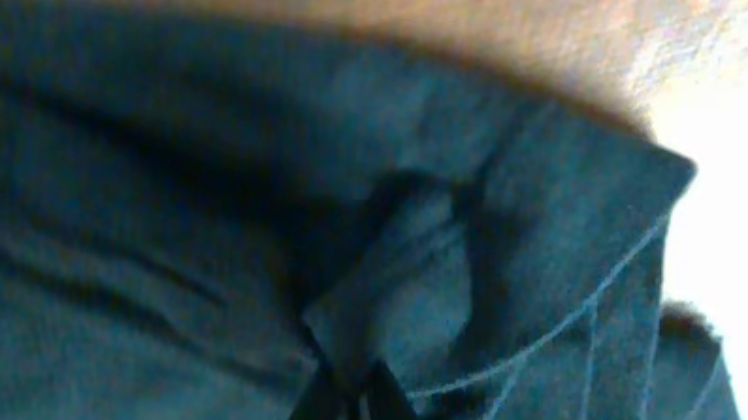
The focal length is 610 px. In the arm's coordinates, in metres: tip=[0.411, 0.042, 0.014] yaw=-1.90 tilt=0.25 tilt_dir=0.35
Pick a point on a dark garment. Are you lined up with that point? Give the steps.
Dark garment: at (85, 193)
Spot straight below the gripper: (369, 331)
Gap right in the image ≈ -0.057 m
Gap up in the image ≈ 0.024 m
Image right, in the arm's axes = (cos(yaw), sin(yaw)) = (cos(-1.90), sin(-1.90)) = (-0.323, -0.946)
Image up, in the arm's axes = (-sin(yaw), cos(yaw)) = (0.946, -0.323)
Move = gap right * image right + gap up * image up = -0.057 * (-0.323, -0.946) + 0.024 * (0.946, -0.323) = (0.041, 0.046) m
Goal = tip + move = (0.411, 0.042) + (0.041, 0.046) = (0.452, 0.088) m
Distance to move = sqrt(0.041^2 + 0.046^2) = 0.062 m
Lined up (within 0.02 m)? 0.062 >= 0.02, so no
